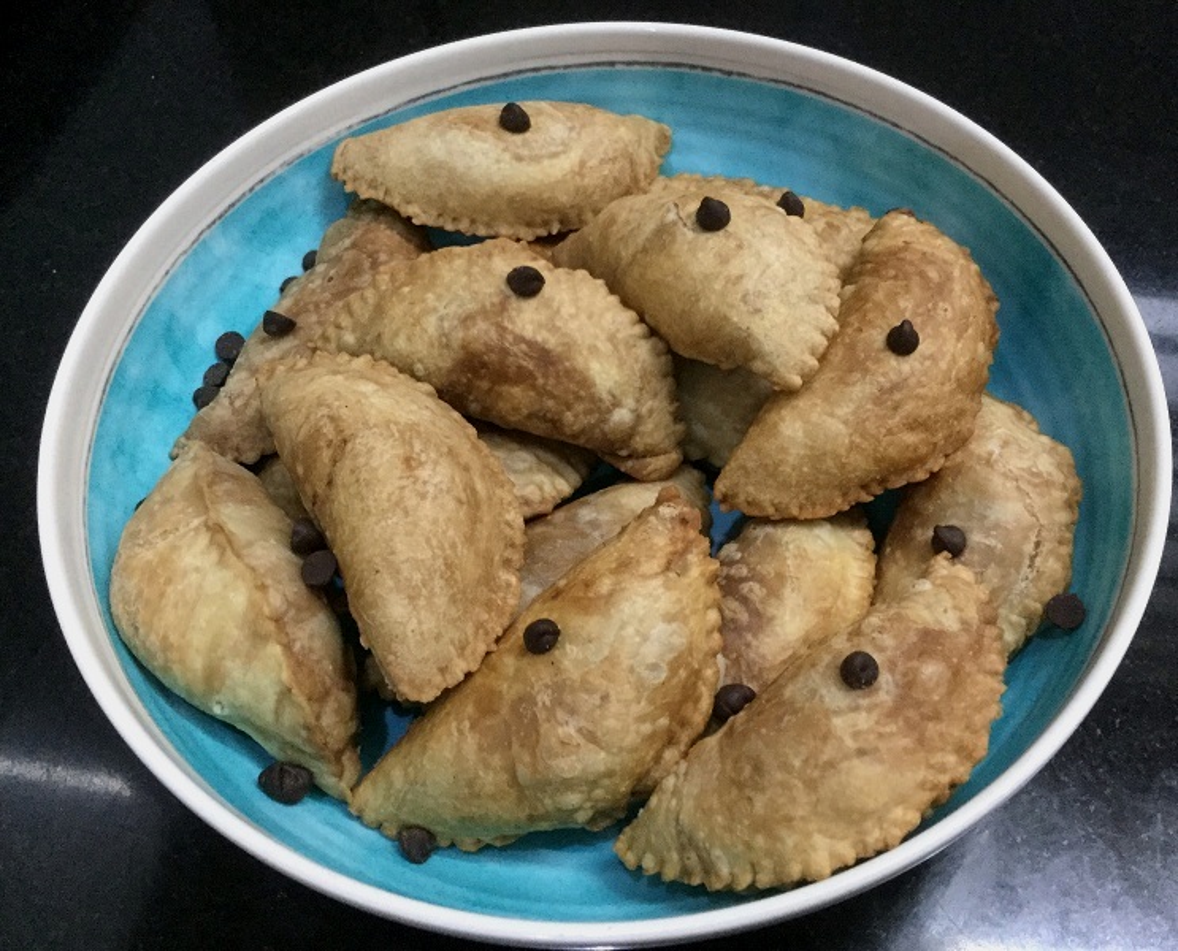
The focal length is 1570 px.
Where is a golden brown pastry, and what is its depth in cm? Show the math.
Position in the image: (834, 748)
Edge pixels: (660, 875), (996, 628)
Size in pixels = sqrt((996 - 660)**2 + (875 - 628)**2) = 417 px
Real size ~ 9.8 cm
Distance from the camera = focal length * real size / size in pixels = 1570 * 9.8 / 417 = 36.9 cm
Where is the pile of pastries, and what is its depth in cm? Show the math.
Position in the image: (593, 506)
Edge pixels: (173, 458), (1069, 553)
Size in pixels = sqrt((1069 - 173)**2 + (553 - 458)**2) = 901 px
Real size ~ 23.3 cm
Distance from the camera = focal length * real size / size in pixels = 1570 * 23.3 / 901 = 40.6 cm
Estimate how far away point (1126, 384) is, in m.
0.41
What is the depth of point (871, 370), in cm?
40.3
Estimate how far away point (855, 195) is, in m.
0.47
